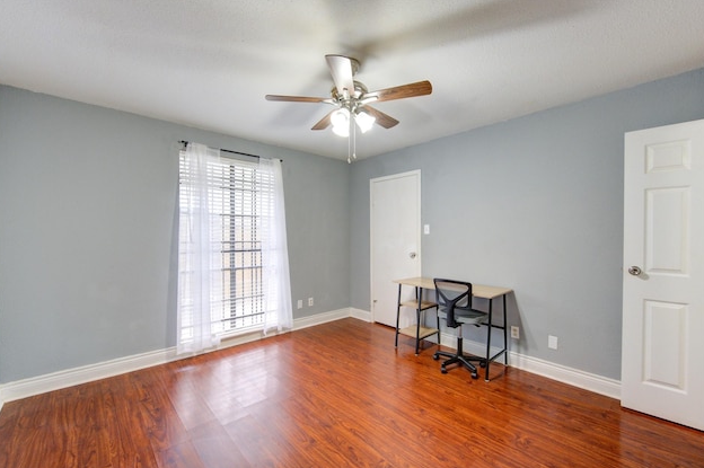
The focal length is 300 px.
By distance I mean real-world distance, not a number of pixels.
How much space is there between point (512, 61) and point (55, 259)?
3.93 meters

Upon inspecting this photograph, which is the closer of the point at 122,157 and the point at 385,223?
the point at 122,157

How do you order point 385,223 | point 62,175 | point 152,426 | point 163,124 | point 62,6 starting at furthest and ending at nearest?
point 385,223 → point 163,124 → point 62,175 → point 152,426 → point 62,6

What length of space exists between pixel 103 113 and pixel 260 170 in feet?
5.19

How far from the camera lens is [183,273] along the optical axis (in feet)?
10.4

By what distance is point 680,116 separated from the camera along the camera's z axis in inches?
88.6

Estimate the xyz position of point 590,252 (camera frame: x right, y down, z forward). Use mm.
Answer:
(2059, 157, 2627)

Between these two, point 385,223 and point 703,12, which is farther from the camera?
point 385,223

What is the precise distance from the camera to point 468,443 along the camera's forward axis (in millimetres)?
1910

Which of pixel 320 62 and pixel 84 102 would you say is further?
pixel 84 102

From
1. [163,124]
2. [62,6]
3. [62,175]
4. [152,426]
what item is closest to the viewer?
[62,6]

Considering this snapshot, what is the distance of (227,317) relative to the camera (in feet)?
11.7

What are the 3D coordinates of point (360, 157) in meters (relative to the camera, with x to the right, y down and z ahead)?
(0.12, -1.17, 4.61)

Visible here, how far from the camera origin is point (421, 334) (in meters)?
3.54

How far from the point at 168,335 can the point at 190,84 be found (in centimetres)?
246

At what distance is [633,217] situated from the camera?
2280 millimetres

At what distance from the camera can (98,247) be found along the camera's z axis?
274 cm

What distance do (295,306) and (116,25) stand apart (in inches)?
132

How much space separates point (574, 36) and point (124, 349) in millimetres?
4334

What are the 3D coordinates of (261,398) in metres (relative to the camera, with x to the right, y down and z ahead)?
(-0.74, 1.33, 2.43)

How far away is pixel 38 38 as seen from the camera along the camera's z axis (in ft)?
5.88

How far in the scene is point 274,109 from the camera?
2.83 m

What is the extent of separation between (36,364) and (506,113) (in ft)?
15.5
